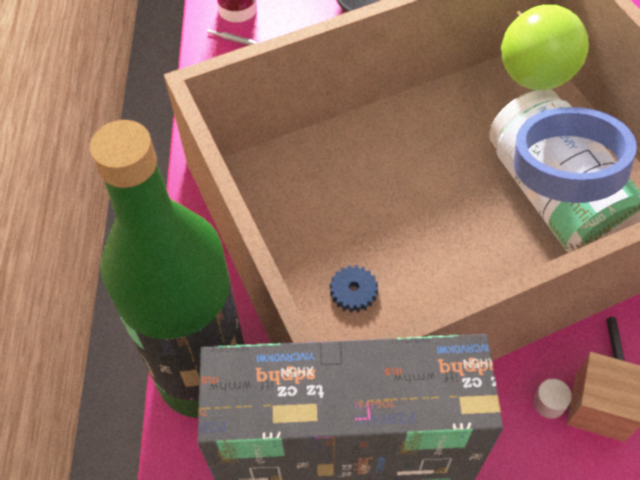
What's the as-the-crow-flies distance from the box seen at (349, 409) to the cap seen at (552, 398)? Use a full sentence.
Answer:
Going straight from the box seen at (349, 409) to the cap seen at (552, 398) covers 24.8 centimeters.
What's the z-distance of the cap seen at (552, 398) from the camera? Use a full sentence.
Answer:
Seen from the camera, the cap seen at (552, 398) lies at a depth of 62.3 centimeters.
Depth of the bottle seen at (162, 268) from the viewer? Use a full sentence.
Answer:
The bottle seen at (162, 268) lies at roughly 46.3 centimeters from the camera.
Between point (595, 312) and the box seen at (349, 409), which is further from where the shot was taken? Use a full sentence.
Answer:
Of the box seen at (349, 409) and point (595, 312), the one sitting further away is point (595, 312).
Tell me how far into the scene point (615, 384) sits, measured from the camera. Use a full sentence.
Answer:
Point (615, 384) lies at roughly 60.3 centimeters from the camera.
